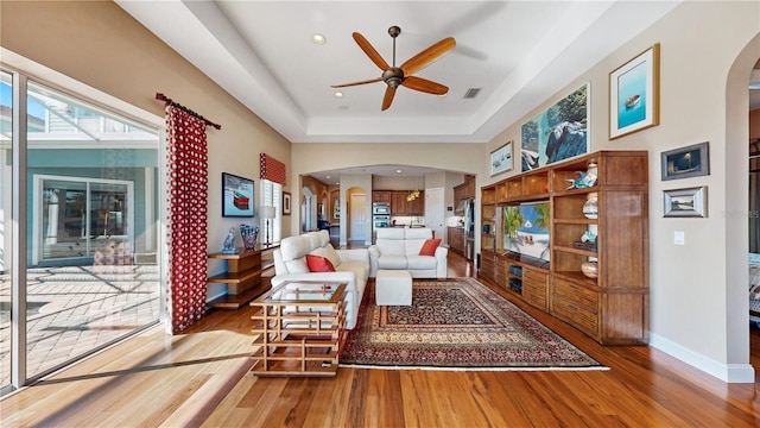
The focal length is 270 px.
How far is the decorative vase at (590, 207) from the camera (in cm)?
276.0
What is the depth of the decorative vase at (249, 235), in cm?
385.5
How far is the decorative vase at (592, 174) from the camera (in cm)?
275.6
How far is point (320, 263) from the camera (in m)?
3.025
